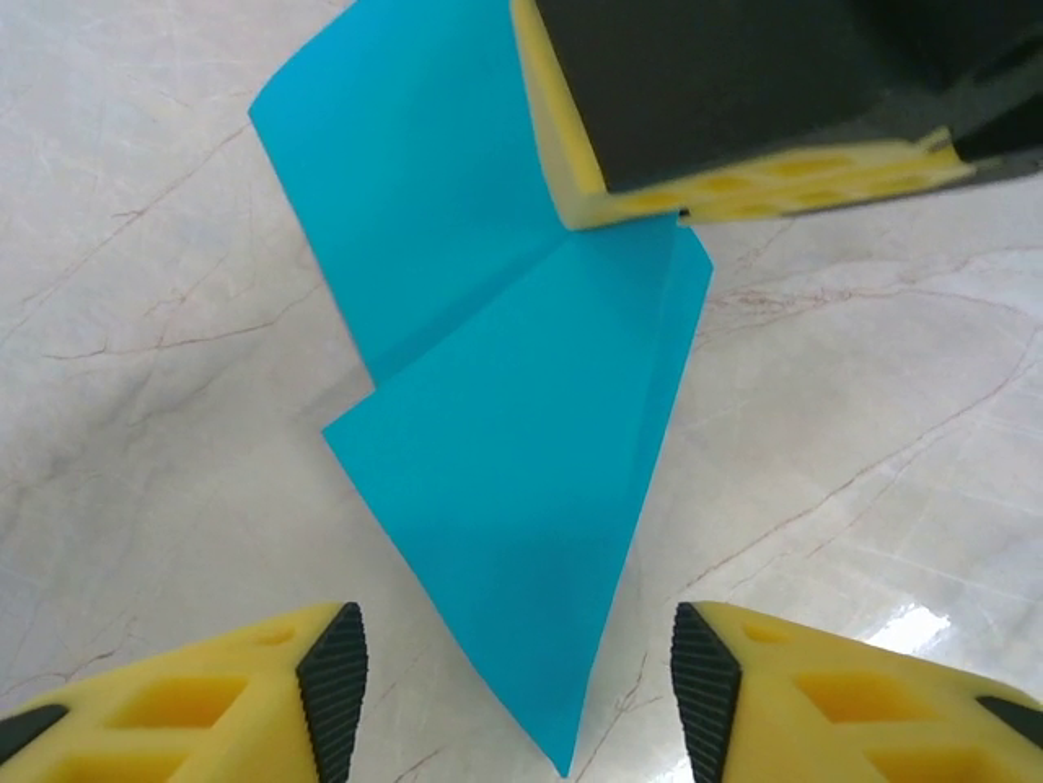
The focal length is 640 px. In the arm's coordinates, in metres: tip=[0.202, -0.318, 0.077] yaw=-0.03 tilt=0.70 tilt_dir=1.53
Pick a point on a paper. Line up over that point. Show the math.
Paper: at (523, 343)
Where the gripper would land: (514, 605)
Offset right in the picture ≈ 0.002 m
Offset up in the picture ≈ 0.061 m
Picture right, in the arm's axes = (cos(yaw), sin(yaw)) = (cos(-0.03), sin(-0.03)) = (1.000, -0.030)
Picture up, in the arm's axes = (-sin(yaw), cos(yaw)) = (0.030, 1.000)
Move = offset right · picture right + offset up · picture up = 0.002 · (1.000, -0.030) + 0.061 · (0.030, 1.000) = (0.004, 0.061) m
New position = tip + move = (0.202, -0.318) + (0.004, 0.061) = (0.206, -0.257) m
Distance to move = √(0.004² + 0.061²) = 0.061 m
Lined up already (within 0.02 m)? 0.061 ≥ 0.02, so no
